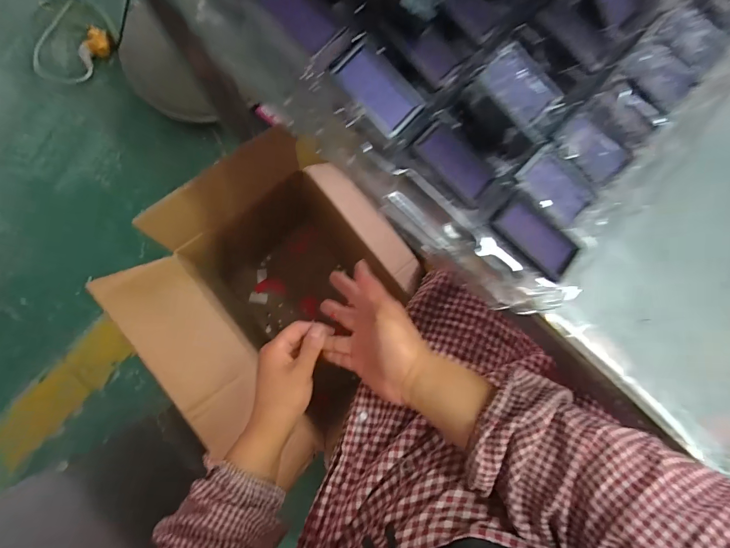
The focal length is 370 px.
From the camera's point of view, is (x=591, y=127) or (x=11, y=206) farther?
(x=11, y=206)

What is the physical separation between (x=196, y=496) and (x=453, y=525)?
222mm

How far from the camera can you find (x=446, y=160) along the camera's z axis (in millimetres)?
185

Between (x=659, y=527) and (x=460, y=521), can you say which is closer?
(x=659, y=527)

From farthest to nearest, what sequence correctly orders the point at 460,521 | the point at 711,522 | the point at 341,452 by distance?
the point at 341,452
the point at 460,521
the point at 711,522

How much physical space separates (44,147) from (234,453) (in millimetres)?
1184

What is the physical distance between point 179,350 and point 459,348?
15.06 inches

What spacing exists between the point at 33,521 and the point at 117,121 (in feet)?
3.33

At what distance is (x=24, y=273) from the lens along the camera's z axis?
3.415 feet

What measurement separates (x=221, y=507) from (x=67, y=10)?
1.44 meters

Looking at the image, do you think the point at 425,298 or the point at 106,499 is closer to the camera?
the point at 425,298

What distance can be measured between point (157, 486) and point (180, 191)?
48.2 cm

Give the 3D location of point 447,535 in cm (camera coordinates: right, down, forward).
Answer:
(5.8, 18.4, 25.9)

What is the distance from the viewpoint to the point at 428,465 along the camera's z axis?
1.064ft

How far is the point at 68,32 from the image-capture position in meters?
1.08

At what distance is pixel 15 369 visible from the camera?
3.361 ft

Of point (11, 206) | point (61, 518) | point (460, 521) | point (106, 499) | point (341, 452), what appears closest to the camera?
point (460, 521)

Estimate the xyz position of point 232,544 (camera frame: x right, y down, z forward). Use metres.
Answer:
(-0.112, 0.228, 0.310)

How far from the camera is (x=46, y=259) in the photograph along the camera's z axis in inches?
41.45

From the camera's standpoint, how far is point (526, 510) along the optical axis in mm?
251

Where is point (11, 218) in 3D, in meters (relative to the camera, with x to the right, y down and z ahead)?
(-1.001, -0.156, 1.041)

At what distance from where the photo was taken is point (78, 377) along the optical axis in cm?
96.5

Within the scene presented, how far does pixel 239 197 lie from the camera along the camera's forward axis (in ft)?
2.05
